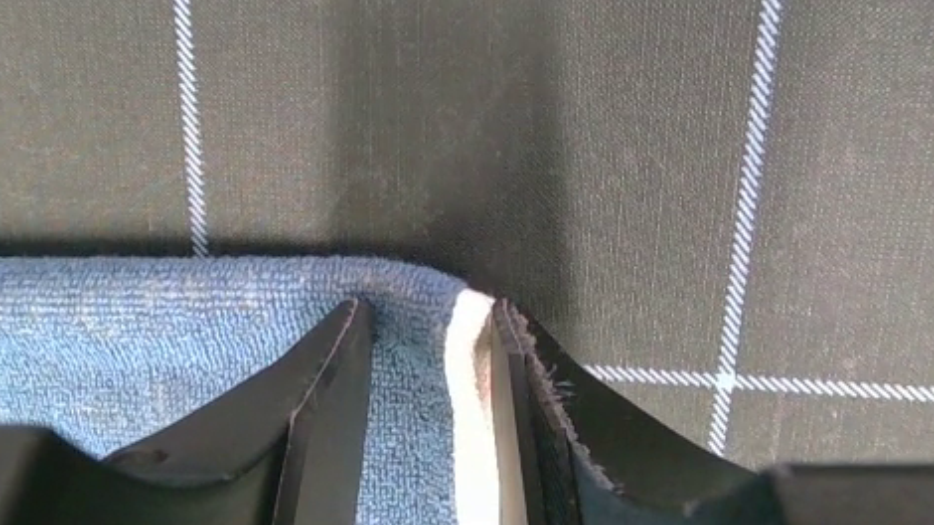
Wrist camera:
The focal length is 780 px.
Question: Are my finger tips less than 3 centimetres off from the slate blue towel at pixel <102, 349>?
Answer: no

